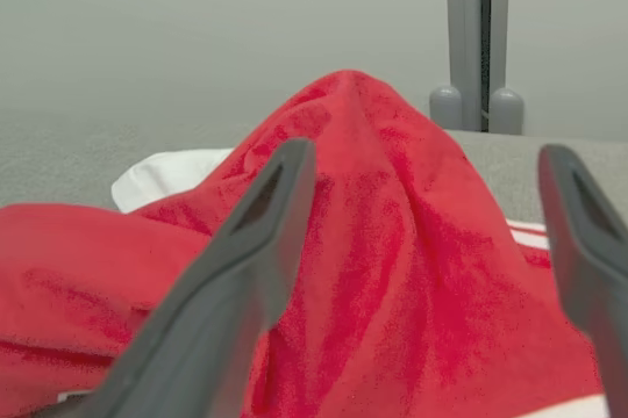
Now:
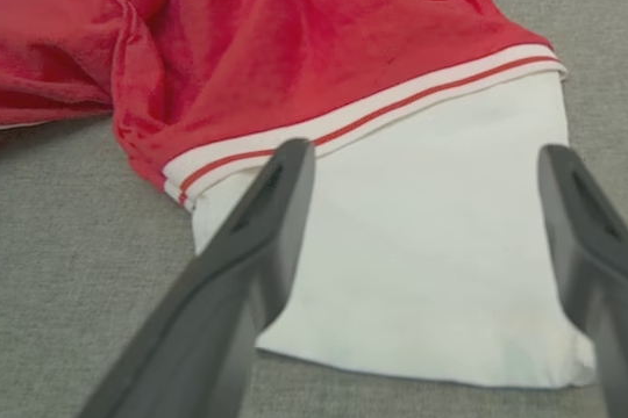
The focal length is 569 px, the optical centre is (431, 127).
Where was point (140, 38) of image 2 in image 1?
hidden
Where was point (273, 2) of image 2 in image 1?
[406, 290]
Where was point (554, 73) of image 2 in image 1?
out of view
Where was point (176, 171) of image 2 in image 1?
out of view
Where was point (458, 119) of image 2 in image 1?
out of view
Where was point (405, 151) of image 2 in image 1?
out of view
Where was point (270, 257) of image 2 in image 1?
on the gripper
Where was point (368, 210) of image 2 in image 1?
out of view
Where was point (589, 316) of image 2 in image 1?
on the gripper
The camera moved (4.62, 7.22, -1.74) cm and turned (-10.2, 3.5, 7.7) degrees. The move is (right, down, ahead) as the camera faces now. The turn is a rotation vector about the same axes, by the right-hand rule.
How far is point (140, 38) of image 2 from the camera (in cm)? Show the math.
Match in image 1: hidden, so can't triangulate
Depth ≈ 22.8 cm
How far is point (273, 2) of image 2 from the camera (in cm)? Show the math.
Match in image 1: (406, 290)
Lens distortion: small
Without the rotation = (406, 290) rotated by (10.2, -3.5, -7.7) degrees = (387, 189)
Parallax in y = 189 − 2 = 187 px
Pixels from centre = 189 − 127 = 62 px
Depth = (focal length × move down − pixels from centre × move ahead) / parallax = (569 × 7.22 − 62 × (-1.74)) / 187 = (4108.18 − (-107.88)) / 187 = 4216.06 / 187 = 22.5 cm
